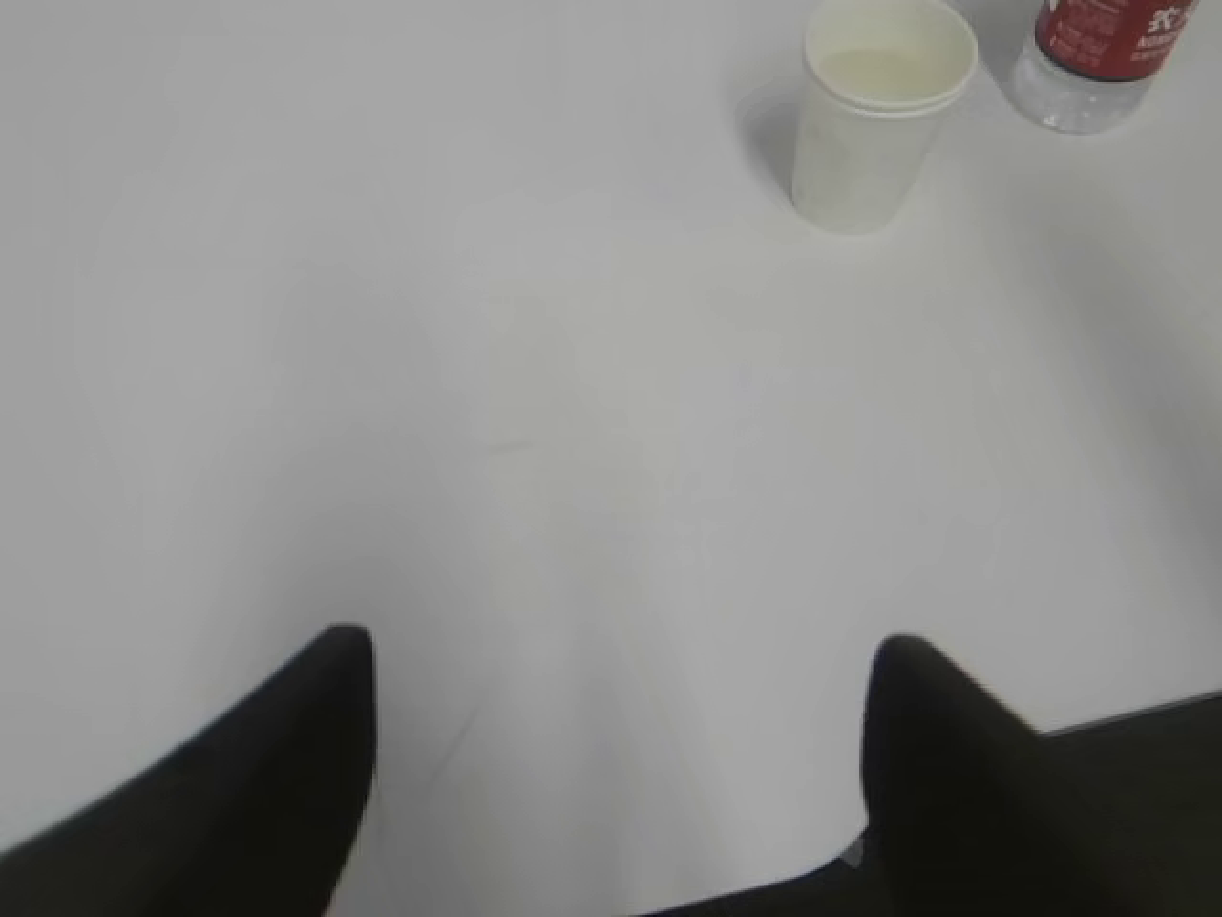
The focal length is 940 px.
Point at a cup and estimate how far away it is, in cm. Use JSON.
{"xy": [888, 62], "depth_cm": 38.7}
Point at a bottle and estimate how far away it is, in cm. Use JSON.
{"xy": [1089, 65], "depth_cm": 43.3}
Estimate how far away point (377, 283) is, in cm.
42.7
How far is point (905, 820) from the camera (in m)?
0.106
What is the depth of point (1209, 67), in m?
0.488
